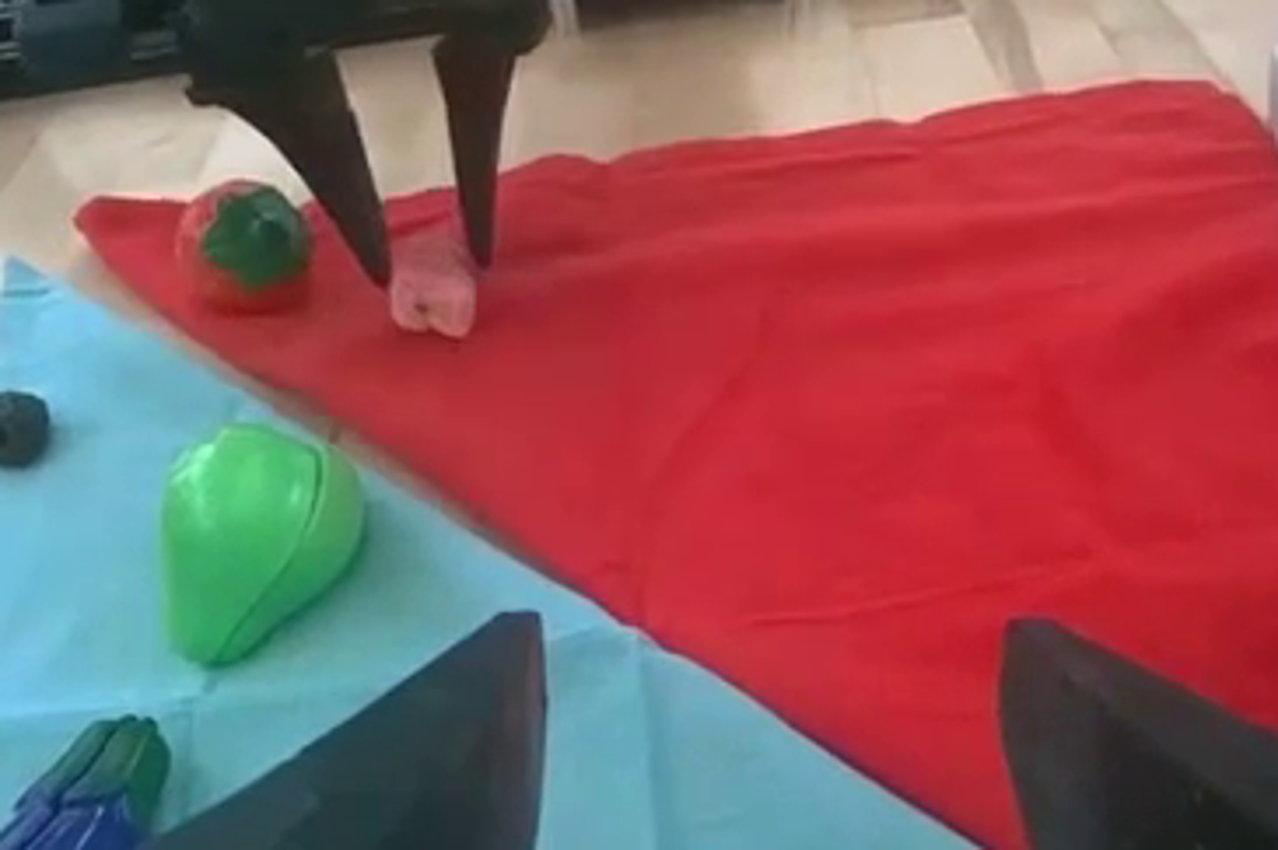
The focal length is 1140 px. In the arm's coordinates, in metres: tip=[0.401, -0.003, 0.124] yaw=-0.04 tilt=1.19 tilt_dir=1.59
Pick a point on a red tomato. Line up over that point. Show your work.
Red tomato: at (250, 246)
Going straight down, the gripper lands: below the image
Error right in the image ≈ -0.163 m
Error up in the image ≈ 0.269 m
Image right, in the arm's axes = (cos(yaw), sin(yaw)) = (cos(-0.04), sin(-0.04)) = (0.999, -0.040)
Image up, in the arm's axes = (-sin(yaw), cos(yaw)) = (0.040, 0.999)
Move = error right * image right + error up * image up = -0.163 * (0.999, -0.040) + 0.269 * (0.040, 0.999) = (-0.152, 0.275) m
Goal = tip + move = (0.401, -0.003) + (-0.152, 0.275) = (0.249, 0.272) m
Distance to move = sqrt((-0.152)^2 + 0.275^2) = 0.314 m
Already lined up (within 0.02 m)? 0.314 >= 0.02, so no
